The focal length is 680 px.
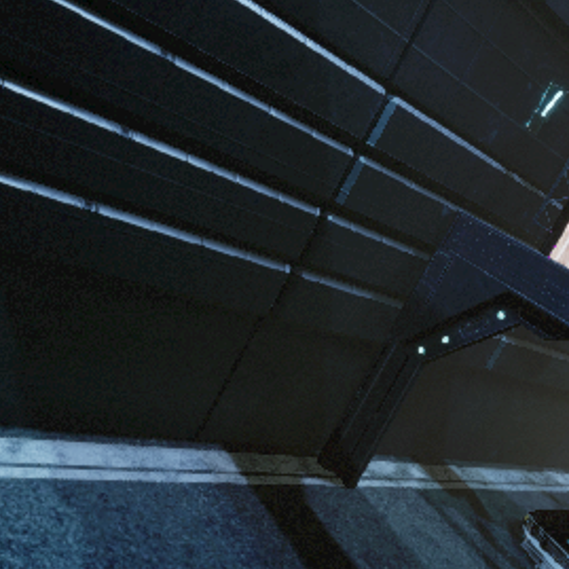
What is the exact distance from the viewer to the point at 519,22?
10018mm

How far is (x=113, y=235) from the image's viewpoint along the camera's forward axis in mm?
7851

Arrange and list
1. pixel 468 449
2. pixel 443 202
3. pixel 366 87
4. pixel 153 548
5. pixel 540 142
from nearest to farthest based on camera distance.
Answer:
pixel 153 548 < pixel 366 87 < pixel 443 202 < pixel 540 142 < pixel 468 449

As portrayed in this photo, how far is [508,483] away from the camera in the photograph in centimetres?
1597

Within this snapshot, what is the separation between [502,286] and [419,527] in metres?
4.42

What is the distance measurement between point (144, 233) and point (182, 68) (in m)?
2.01

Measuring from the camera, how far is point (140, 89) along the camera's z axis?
7.13 meters

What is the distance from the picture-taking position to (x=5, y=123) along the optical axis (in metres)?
6.58

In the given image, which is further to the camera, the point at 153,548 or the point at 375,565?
the point at 375,565

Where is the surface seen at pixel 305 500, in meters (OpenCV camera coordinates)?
(0.34, 3.18, 10.75)

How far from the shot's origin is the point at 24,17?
6.17 metres

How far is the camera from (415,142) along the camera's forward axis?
384 inches

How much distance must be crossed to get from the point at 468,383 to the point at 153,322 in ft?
25.4

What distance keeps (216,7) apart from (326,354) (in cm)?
607

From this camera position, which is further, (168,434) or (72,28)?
(168,434)

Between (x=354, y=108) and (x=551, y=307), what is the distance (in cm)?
398

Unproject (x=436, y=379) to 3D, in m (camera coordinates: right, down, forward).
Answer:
(2.99, 1.77, 13.51)

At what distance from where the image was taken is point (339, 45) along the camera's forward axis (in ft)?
27.7

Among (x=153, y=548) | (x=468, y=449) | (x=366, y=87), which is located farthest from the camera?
(x=468, y=449)

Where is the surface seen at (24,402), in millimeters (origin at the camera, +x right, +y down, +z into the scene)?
(-3171, 1381, 8600)

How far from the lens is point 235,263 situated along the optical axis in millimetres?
9040

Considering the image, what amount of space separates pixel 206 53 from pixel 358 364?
641 centimetres

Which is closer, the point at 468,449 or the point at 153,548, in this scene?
the point at 153,548
